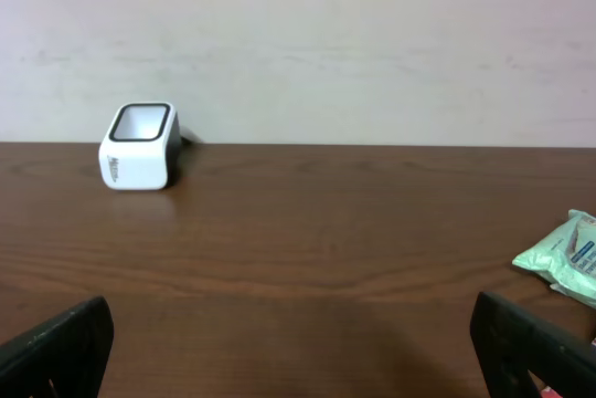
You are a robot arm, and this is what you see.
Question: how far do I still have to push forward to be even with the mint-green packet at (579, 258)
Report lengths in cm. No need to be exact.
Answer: 21

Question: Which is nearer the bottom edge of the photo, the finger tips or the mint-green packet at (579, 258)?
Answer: the finger tips

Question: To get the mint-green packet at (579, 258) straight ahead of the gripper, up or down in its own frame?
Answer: down

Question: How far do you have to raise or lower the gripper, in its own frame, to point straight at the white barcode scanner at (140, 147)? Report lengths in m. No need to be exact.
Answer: down by 0.06

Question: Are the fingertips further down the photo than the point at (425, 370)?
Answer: no

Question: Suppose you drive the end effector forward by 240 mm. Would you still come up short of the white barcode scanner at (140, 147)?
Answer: yes

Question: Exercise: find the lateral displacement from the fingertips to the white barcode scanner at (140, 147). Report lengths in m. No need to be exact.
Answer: left by 0.19

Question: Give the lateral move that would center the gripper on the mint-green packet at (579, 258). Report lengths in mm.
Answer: right by 272

